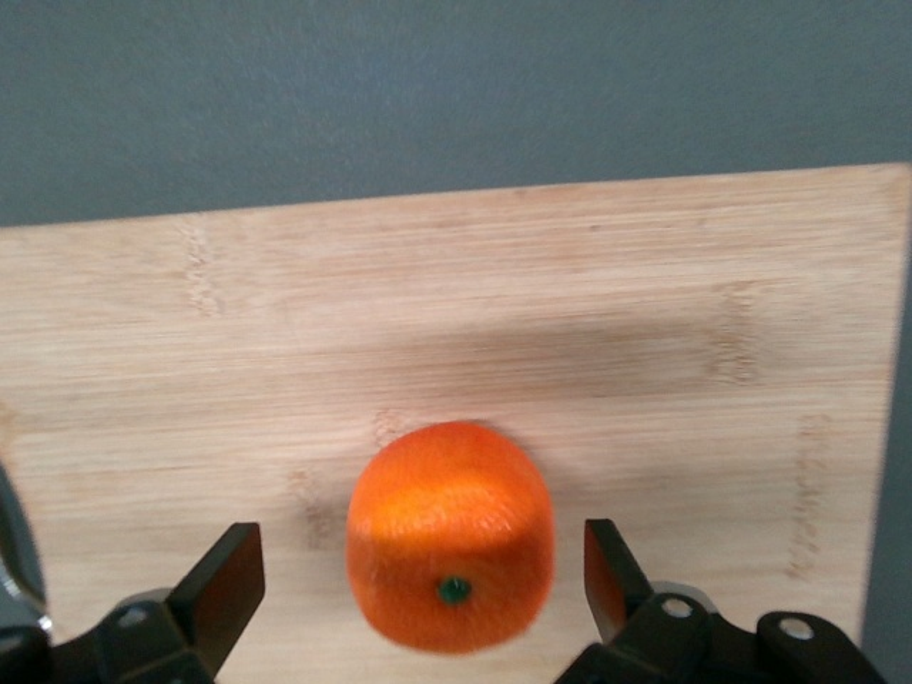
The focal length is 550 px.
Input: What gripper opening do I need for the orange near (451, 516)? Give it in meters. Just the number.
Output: 0.062
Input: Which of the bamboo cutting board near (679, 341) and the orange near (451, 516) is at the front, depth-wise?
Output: orange
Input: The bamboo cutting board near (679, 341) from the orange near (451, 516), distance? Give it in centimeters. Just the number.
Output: 10.0
